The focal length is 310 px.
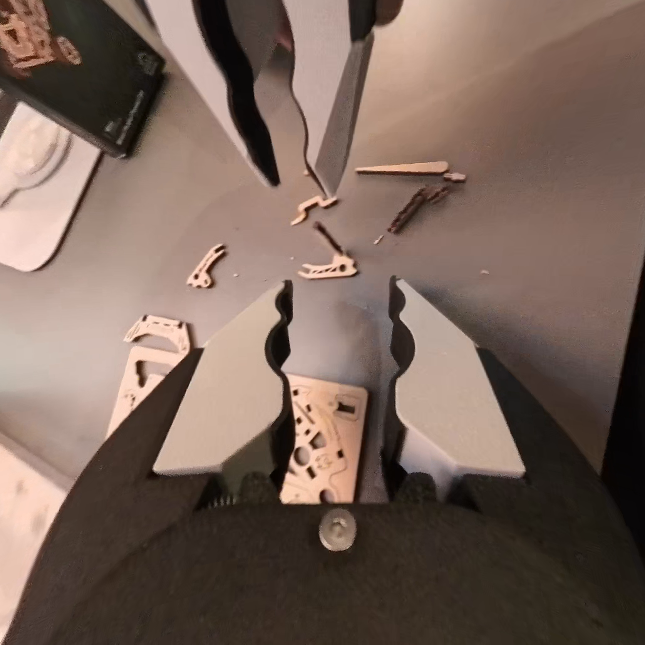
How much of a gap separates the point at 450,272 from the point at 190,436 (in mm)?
139

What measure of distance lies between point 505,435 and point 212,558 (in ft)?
0.20

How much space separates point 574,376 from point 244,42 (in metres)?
0.19

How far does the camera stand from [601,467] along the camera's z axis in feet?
0.40

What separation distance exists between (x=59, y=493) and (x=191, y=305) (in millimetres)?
143

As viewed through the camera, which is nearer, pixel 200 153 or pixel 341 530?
pixel 341 530

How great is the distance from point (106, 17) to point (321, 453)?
34.1cm

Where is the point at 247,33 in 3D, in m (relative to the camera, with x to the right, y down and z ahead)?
(-0.028, -0.111, 0.118)

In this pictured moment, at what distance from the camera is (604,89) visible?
0.15 meters

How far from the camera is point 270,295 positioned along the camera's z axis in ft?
0.39

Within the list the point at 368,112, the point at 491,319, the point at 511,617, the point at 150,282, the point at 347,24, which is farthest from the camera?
the point at 150,282

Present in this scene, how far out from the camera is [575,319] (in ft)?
0.44

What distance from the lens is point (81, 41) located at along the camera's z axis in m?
0.23

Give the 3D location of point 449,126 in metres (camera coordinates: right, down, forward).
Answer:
(0.074, -0.114, 0.173)

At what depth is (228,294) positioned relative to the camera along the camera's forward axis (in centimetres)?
20.6

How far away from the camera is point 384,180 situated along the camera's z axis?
0.595 ft

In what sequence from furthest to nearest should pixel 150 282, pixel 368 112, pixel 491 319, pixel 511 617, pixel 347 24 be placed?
pixel 150 282
pixel 368 112
pixel 491 319
pixel 347 24
pixel 511 617

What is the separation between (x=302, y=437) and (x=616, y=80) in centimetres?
24.3

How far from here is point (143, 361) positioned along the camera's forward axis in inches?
8.61

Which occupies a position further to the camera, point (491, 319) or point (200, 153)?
point (200, 153)

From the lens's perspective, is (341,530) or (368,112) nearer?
(341,530)

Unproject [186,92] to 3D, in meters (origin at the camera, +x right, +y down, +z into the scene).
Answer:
(-0.113, -0.193, 0.262)

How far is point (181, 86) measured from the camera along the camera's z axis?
26.7cm
